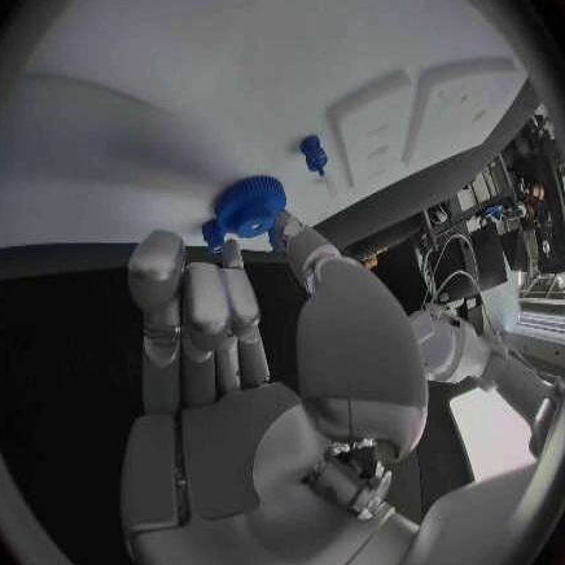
the point at (257, 222) distance from lens: 130 millimetres
the point at (135, 179) range from camera: 67 millimetres
distance camera to the point at (207, 196): 112 millimetres
